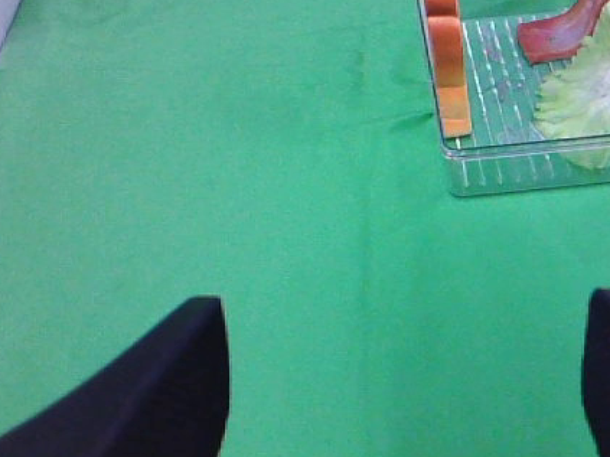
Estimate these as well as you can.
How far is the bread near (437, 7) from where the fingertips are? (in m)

It's 0.302 meters.

